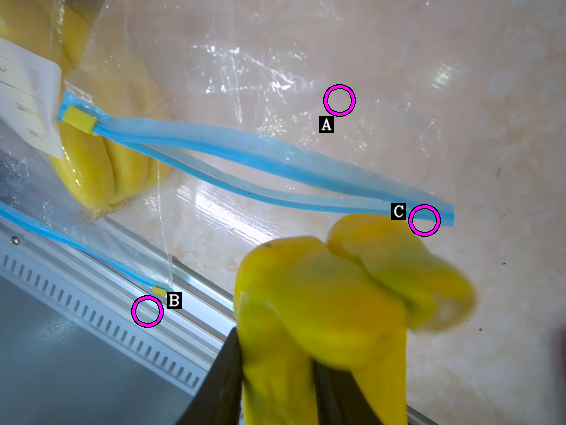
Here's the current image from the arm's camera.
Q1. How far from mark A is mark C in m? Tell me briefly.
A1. Straight line: 0.124 m.

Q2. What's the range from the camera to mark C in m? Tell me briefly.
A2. It's 0.216 m away.

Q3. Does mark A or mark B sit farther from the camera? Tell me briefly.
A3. I think mark B.

